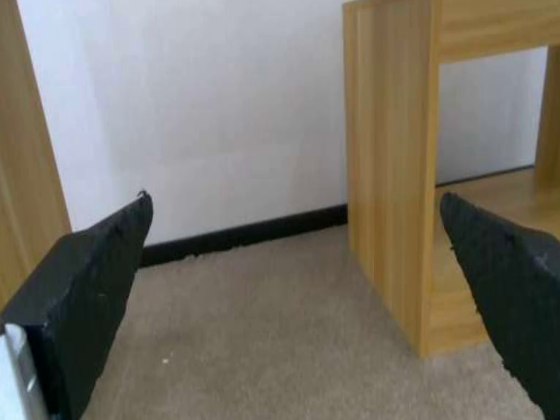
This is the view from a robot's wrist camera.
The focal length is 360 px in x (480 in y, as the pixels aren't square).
Okay, the point at (261, 218) versus the point at (356, 20): which one's closer to the camera?

the point at (356, 20)

Check which of the point at (53, 189) and the point at (316, 95) is farther from the camera.

the point at (316, 95)

How far is the point at (308, 204) from me, looking through this camera in inches?

41.2 in

For the log: distance between the point at (261, 218) and the point at (356, 20) in inches?

19.0 in

Please tell me the depth of the point at (383, 4) as seen from the camera. Use inches.

24.5 in

Find the distance between the point at (526, 13) and the point at (316, 95). Use inches.

20.8 in

